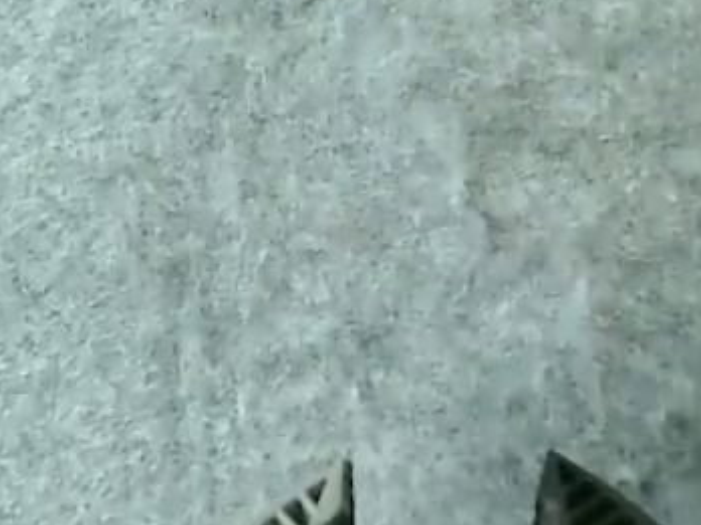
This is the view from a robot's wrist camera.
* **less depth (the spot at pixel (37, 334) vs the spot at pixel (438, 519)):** the spot at pixel (438, 519)
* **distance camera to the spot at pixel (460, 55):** 0.188 metres
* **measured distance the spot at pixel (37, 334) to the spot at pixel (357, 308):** 0.072 metres
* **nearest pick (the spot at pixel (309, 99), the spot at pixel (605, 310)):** the spot at pixel (605, 310)
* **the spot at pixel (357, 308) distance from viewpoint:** 0.177 metres
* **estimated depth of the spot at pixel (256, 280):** 0.186 metres
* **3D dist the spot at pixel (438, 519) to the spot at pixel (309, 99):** 0.092 metres
